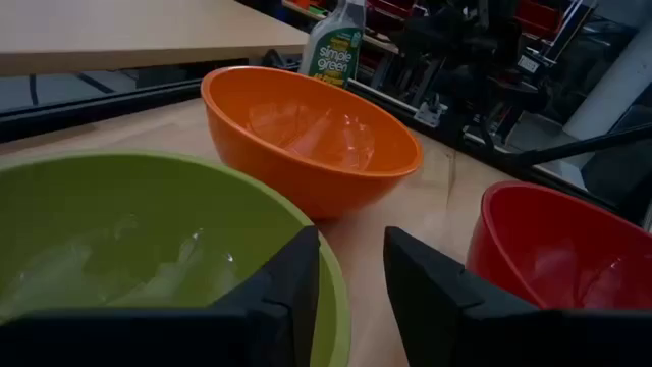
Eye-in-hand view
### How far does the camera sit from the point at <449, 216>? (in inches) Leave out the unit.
17.5

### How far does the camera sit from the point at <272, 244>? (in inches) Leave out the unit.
8.3

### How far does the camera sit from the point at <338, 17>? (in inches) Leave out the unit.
24.1

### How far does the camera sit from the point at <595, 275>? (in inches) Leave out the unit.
12.2

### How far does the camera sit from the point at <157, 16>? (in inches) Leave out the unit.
25.0

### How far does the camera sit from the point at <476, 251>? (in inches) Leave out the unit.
8.1

